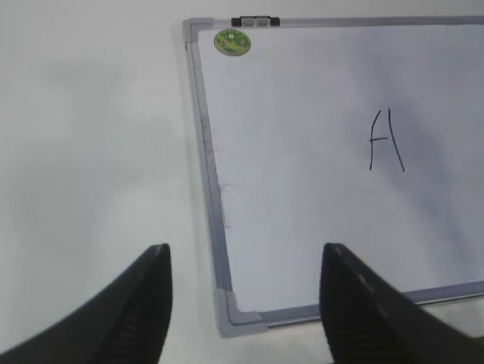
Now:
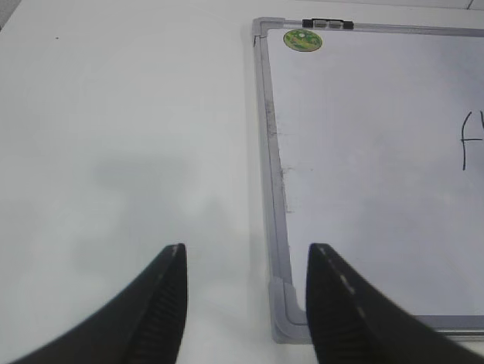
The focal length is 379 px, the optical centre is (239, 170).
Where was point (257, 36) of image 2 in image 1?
[188, 42]
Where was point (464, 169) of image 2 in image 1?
[370, 170]
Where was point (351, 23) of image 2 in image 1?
[277, 19]
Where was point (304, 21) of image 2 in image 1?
[233, 20]
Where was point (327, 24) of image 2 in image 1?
[255, 22]
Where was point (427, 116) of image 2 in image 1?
[342, 118]
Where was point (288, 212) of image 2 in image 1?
[226, 227]
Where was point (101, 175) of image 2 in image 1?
[57, 211]
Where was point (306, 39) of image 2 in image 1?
[236, 40]
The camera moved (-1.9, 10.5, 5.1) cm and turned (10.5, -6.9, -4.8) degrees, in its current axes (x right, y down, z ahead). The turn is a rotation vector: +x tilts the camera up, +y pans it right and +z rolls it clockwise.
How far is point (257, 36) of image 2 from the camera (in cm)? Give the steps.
Same point in image 1: (188, 42)
Lens distortion: small
With the camera's turn undone = (188, 42) rotated by (-10.5, 6.9, 4.8) degrees = (243, 115)
Shift in y = 115 − 36 = 79 px
Pixels from centre = 115 − 170 = -55 px
Depth = (focal length × move down − pixels from centre × move ahead) / shift = (379 × 10.5 − (-55) × 5.1) / 79 = (3979.5 − (-280.5)) / 79 = 4260 / 79 = 53.9 cm
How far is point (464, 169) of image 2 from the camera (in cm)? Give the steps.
Same point in image 1: (370, 170)
Lens distortion: small
With the camera's turn undone = (370, 170) rotated by (-10.5, 6.9, 4.8) degrees = (423, 256)
Shift in y = 256 − 169 = 87 px
Pixels from centre = 256 − 170 = 86 px
Depth = (focal length × move down − pixels from centre × move ahead) / shift = (379 × 10.5 − 86 × 5.1) / 87 = (3979.5 − 438.6) / 87 = 3540.9 / 87 = 40.7 cm
